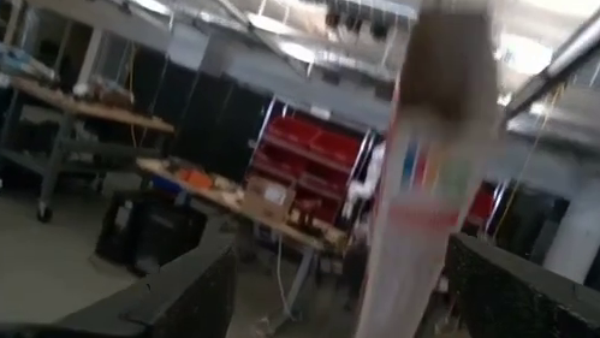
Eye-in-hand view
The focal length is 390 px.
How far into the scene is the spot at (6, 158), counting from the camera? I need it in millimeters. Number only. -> 3368
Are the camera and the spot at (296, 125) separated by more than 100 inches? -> Yes.
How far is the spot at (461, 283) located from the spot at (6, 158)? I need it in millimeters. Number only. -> 4128
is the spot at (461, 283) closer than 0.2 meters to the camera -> Yes.
